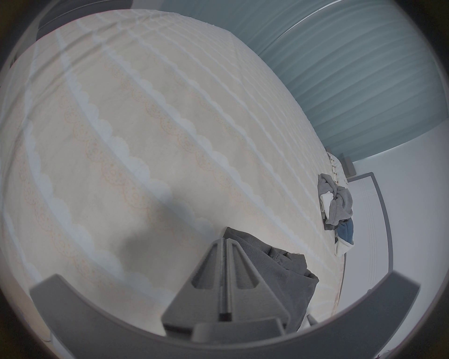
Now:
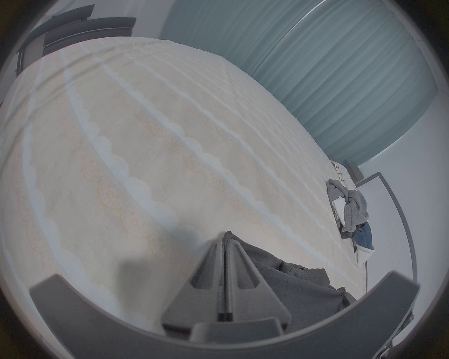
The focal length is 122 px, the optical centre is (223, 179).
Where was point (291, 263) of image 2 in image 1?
[277, 248]
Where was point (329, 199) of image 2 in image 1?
[318, 192]
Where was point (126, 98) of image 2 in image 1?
[134, 89]
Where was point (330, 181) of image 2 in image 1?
[322, 175]
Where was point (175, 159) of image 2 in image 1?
[189, 158]
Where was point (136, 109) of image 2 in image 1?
[147, 103]
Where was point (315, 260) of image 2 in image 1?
[297, 246]
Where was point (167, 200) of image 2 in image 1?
[185, 198]
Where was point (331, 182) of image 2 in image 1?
[323, 177]
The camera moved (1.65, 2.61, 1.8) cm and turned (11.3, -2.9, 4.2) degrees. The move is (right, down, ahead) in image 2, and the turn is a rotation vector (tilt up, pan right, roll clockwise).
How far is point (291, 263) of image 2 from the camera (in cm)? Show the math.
Same point in image 1: (277, 248)
Lens distortion: too large to triangulate
Estimated depth ≈ 12.7 cm
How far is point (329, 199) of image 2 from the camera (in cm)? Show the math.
Same point in image 1: (318, 192)
Lens distortion: too large to triangulate
Estimated depth ≈ 33.9 cm
